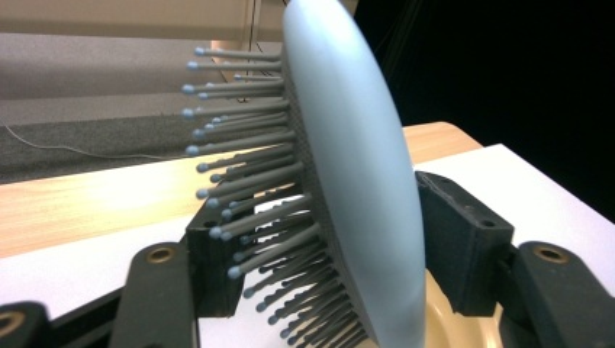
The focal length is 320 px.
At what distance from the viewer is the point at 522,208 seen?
38.2 centimetres

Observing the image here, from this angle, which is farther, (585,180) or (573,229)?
(585,180)

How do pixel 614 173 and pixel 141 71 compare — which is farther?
pixel 141 71

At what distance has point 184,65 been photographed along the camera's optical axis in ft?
6.120

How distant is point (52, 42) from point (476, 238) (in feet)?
7.559

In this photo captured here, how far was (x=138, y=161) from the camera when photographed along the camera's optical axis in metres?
1.221

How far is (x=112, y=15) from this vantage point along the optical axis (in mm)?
1173

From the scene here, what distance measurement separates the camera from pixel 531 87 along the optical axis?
2.947 ft

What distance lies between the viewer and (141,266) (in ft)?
0.209

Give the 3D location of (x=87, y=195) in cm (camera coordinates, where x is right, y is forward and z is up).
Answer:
(-20.3, 28.9, -1.9)

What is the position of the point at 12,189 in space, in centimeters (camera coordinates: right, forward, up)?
(-26.2, 27.7, -1.3)

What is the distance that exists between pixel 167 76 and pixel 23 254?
1736 millimetres

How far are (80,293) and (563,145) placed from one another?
1.069 meters

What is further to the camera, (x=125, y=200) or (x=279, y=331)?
(x=125, y=200)

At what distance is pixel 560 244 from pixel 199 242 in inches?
16.41

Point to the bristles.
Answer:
(245, 180)

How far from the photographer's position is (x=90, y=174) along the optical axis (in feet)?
1.007

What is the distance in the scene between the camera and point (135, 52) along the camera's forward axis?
1.863m
